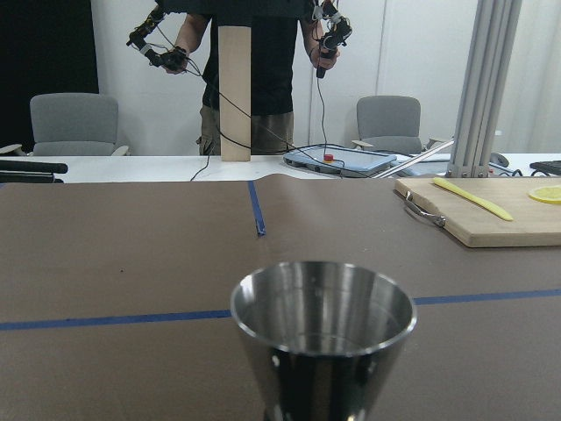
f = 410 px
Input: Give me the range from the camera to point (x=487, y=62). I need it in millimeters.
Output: 666 mm
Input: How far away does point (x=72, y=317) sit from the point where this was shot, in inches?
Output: 12.8 in
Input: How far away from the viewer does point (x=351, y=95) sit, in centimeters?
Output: 259.9 cm
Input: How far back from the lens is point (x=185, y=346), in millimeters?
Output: 295 mm
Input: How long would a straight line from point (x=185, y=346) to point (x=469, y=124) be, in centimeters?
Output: 61.7 cm
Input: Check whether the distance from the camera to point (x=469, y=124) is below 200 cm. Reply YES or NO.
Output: YES
